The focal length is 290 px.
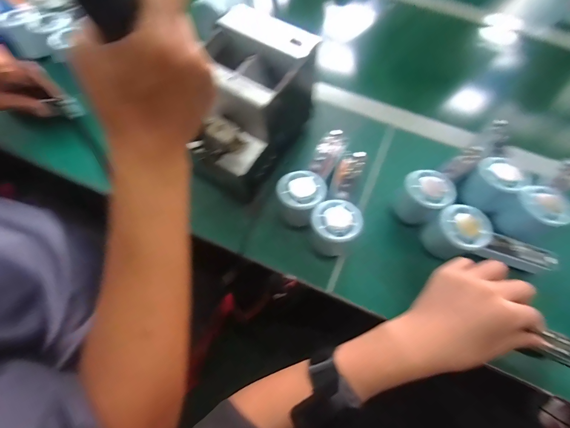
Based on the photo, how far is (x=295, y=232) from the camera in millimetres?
403

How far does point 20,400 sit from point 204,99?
9.76 inches

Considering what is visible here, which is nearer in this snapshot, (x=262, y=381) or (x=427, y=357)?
(x=427, y=357)

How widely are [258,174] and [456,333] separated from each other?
29.0cm

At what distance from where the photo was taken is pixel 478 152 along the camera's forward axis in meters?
0.43

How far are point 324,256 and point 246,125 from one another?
0.653 feet

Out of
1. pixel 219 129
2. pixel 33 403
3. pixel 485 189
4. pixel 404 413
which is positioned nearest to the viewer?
pixel 33 403

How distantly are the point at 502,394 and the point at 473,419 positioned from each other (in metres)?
0.06

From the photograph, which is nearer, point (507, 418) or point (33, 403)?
point (33, 403)

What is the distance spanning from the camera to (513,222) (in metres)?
0.39

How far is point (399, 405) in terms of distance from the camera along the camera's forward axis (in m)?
0.48

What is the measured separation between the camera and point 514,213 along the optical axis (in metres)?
0.38

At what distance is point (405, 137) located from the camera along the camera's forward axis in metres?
0.47

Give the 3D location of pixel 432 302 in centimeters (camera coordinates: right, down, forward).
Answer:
(15.2, 9.2, 29.9)

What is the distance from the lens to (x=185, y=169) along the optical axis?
0.26m

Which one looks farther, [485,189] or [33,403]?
[485,189]

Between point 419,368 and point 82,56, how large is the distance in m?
0.39

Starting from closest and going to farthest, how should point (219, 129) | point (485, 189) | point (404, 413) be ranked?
1. point (219, 129)
2. point (485, 189)
3. point (404, 413)

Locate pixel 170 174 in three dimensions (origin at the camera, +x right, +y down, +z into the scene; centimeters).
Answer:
(-9.5, -3.2, 23.9)

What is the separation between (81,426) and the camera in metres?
0.21

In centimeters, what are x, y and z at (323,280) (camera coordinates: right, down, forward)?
(5.1, 8.8, 38.4)

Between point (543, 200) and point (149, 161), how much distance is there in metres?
0.46

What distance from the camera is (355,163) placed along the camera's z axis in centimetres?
40.9
